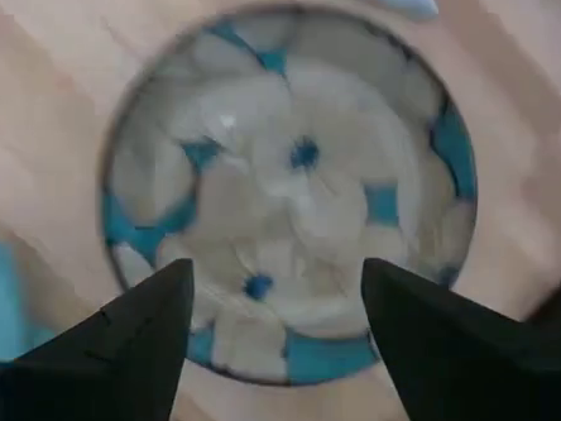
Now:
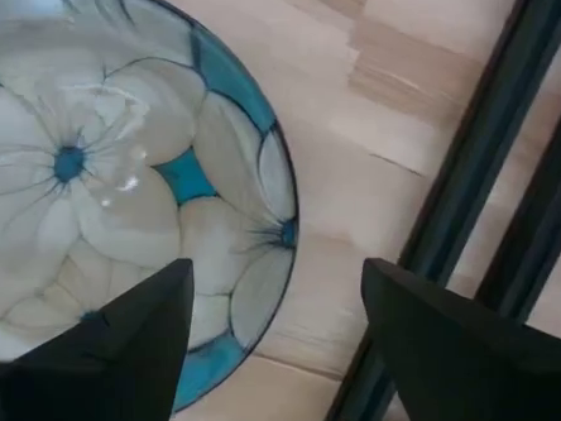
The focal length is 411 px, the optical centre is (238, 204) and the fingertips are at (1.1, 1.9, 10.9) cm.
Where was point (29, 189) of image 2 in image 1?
[266, 160]
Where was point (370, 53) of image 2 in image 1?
[544, 170]
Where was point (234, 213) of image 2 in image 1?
[406, 247]
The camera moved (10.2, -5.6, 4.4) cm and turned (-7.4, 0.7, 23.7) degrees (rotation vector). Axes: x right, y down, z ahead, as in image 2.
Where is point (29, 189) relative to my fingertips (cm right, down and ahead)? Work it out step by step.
Same point in image 1: (266, 160)
Lens distortion: small
With the camera's turn undone = (266, 160) rotated by (7.4, -0.7, -23.7) degrees = (230, 100)
Parallax in x = 230 − 29 = 201 px
Pixels from centre = 230 − 238 = -8 px
Depth = (focal length × move right − pixels from centre × move ahead) ÷ parallax = (411 × 10.2 − (-8) × 4.4) ÷ 201 = (4192.2 − (-35.2)) ÷ 201 = 4227.4 ÷ 201 = 21.0 cm
Right of the camera = (x − centre x) × depth ÷ focal length = (29 − 238) × 21.0 ÷ 411 = -10.7 cm
Down from the camera = (y − centre y) × depth ÷ focal length = (189 − 204) × 21.0 ÷ 411 = -0.8 cm
Offset = (right, down, depth) − fingertips = (-10.7, -0.8, 21.0) − (1.1, 1.9, 10.9) = (-11.8, -2.7, 10.1) cm
Is that point where the fingertips would close? no
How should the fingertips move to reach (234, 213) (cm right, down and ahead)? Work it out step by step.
Same point in image 1: (406, 247)
Lens distortion: small
With the camera's turn undone = (406, 247) rotated by (7.4, -0.7, -23.7) degrees = (393, 125)
Parallax in x = 393 − 234 = 159 px
Pixels from centre = 393 − 238 = 155 px
Depth = (focal length × move right − pixels from centre × move ahead) ÷ parallax = (411 × 10.2 − 155 × 4.4) ÷ 159 = (4192.2 − 682) ÷ 159 = 3510.2 ÷ 159 = 22.1 cm
Right of the camera = (x − centre x) × depth ÷ focal length = (234 − 238) × 22.1 ÷ 411 = -0.2 cm
Down from the camera = (y − centre y) × depth ÷ focal length = (213 − 204) × 22.1 ÷ 411 = 0.5 cm
Offset = (right, down, depth) − fingertips = (-0.2, 0.5, 22.1) − (1.1, 1.9, 10.9) = (-1.3, -1.4, 11.2) cm
Is that point where the fingertips would close? no
